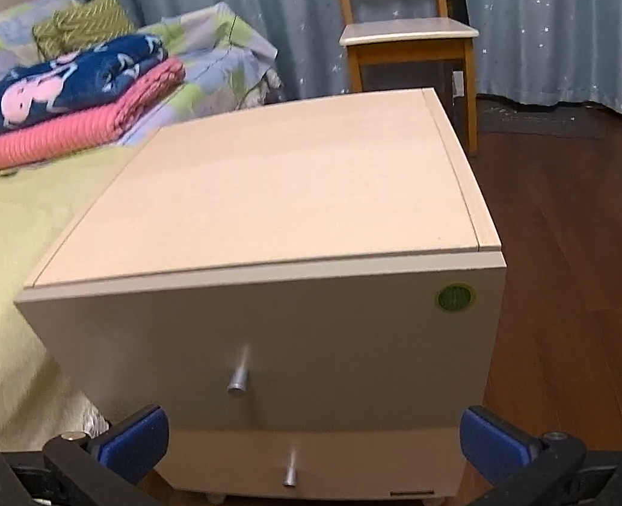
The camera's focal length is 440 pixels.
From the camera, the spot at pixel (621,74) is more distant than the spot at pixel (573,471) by 1320 millimeters.
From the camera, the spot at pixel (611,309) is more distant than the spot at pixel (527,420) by 104 millimeters.
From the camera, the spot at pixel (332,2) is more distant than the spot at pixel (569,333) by 840 millimeters.
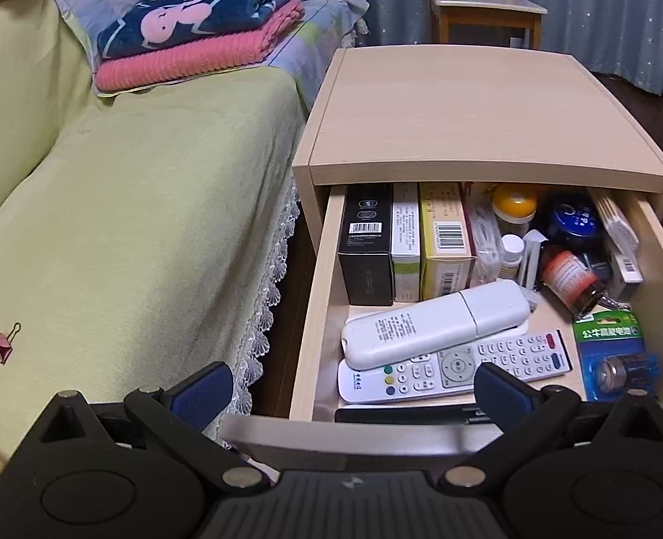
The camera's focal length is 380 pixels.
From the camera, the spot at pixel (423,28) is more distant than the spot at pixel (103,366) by 1050 millimeters.
